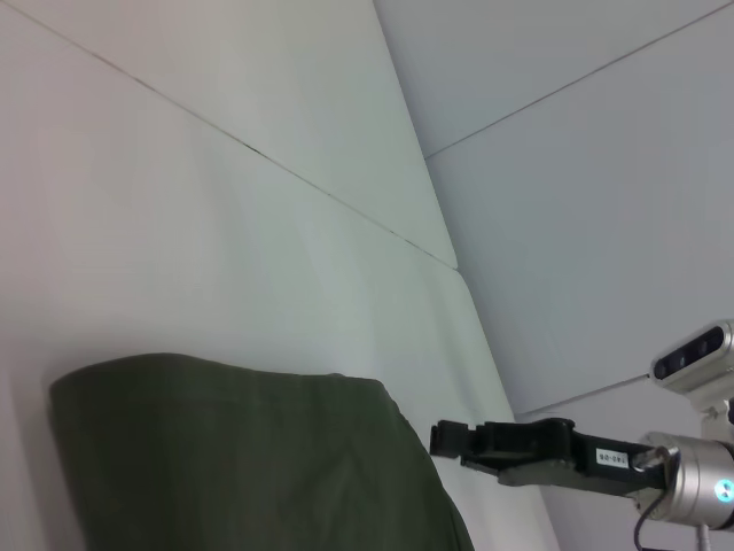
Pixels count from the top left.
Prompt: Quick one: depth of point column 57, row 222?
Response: Roughly 12.0 inches.

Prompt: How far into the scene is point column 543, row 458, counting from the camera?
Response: Roughly 19.0 inches.

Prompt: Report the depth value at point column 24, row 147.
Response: Roughly 12.1 inches.

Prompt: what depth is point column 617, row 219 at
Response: Roughly 33.5 inches.

